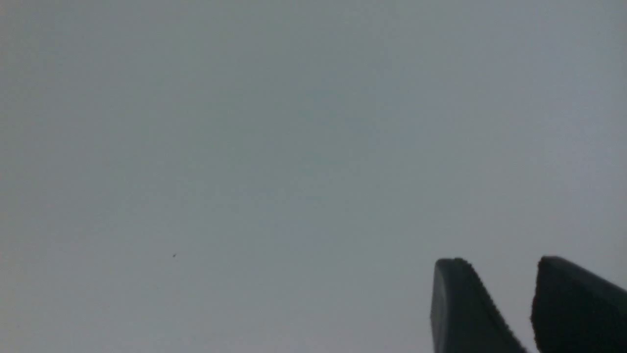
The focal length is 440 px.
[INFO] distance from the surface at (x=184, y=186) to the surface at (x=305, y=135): 17.3 centimetres
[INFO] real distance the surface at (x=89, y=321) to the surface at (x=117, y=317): 3.7 centimetres
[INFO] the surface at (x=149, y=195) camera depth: 58.6 centimetres
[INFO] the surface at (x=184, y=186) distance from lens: 58.6 centimetres
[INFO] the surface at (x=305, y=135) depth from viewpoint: 58.5 centimetres
